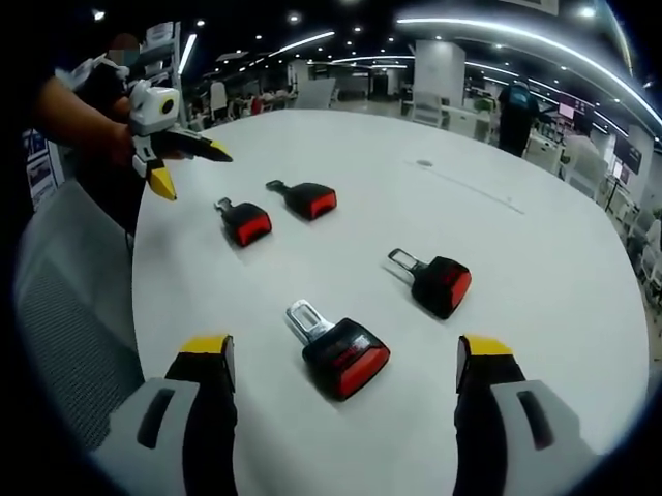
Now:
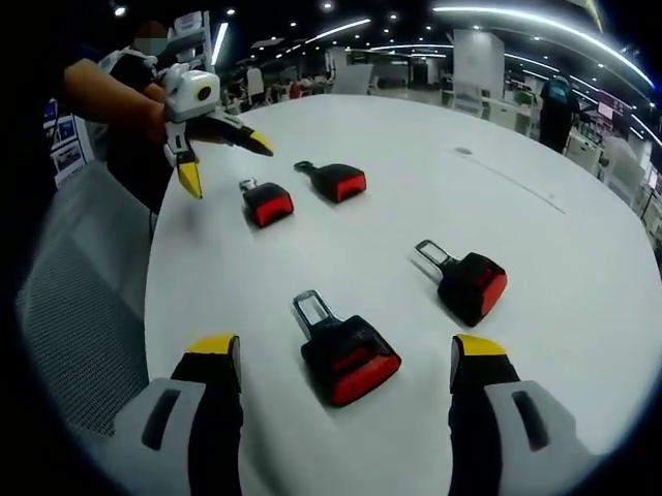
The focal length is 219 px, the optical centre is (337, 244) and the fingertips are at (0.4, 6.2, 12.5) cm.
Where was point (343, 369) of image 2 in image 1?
[342, 365]
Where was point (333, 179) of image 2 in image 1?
[307, 198]
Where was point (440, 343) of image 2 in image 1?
[421, 336]
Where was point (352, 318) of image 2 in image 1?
[342, 321]
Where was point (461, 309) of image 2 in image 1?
[434, 305]
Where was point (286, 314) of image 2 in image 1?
[280, 324]
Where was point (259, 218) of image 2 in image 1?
[240, 238]
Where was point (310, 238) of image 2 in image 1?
[290, 254]
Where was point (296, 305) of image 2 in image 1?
[289, 315]
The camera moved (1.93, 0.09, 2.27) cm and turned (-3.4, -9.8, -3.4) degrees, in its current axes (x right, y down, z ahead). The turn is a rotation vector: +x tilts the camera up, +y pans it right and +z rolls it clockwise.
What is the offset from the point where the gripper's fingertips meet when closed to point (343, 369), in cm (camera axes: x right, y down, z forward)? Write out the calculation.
Same point in image 1: (342, 365)
Lens distortion: large, but it has little effect on this depth
Without the rotation = (342, 365) rotated by (3.4, 9.8, 3.4) degrees = (372, 351)
Parallax in x = 372 - 343 = 29 px
Pixels from centre = 372 - 337 = 35 px
Depth = (focal length * move right - pixels from centre * move ahead) / parallax = (219 * 1.93 - 35 * 2.27) / 29 = (422.67 - 79.45) / 29 = 343.22 / 29 = 11.8 cm
Right of the camera: about 0.4 cm
Down from the camera: about 7.6 cm
Offset = (right, down, depth) - fingertips = (0.4, 7.6, 11.8) - (0.4, 6.2, 12.5) = (0.0, 1.4, -0.7) cm
Is that point where the fingertips would close? maybe
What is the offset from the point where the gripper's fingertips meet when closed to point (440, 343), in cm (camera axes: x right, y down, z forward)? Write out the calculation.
Same point in image 1: (421, 336)
Lens distortion: too large to triangulate
Estimated depth: about 14.4 cm
Right of the camera: about 8.0 cm
Down from the camera: about 7.7 cm
Offset = (right, down, depth) - fingertips = (8.0, 7.7, 14.4) - (0.4, 6.2, 12.5) = (7.6, 1.5, 1.9) cm
Is that point where the fingertips would close? no
